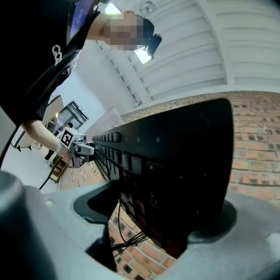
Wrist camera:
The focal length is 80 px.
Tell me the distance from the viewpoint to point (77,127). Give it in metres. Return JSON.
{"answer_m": 4.93}

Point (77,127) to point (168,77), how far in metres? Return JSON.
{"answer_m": 5.97}

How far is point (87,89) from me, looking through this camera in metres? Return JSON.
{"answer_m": 4.16}

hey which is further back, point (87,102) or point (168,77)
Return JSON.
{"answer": "point (87,102)"}

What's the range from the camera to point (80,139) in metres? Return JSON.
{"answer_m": 0.31}

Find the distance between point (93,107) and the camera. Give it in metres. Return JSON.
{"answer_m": 4.88}

